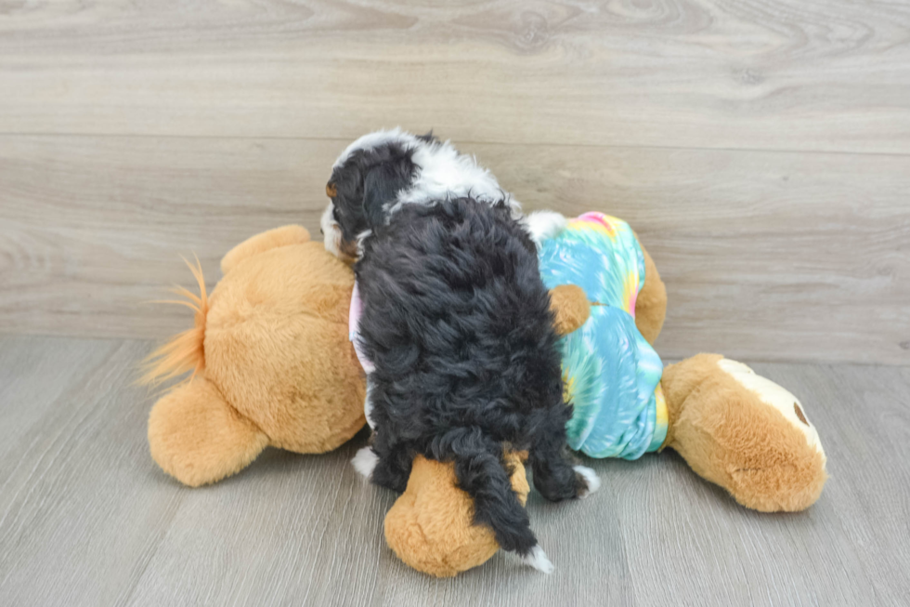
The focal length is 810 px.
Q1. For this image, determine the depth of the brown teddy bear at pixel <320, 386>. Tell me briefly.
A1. Its depth is about 56.9 centimetres.

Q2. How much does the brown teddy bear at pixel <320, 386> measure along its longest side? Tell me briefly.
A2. Roughly 46.4 centimetres.

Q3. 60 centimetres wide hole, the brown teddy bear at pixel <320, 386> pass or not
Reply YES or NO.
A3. YES

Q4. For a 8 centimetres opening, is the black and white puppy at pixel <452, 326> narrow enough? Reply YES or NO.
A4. NO

